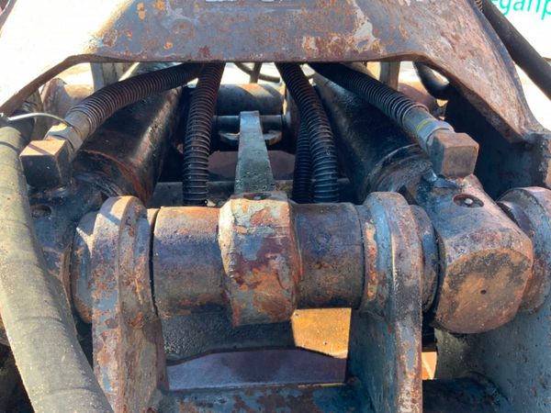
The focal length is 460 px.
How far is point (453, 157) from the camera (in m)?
0.542
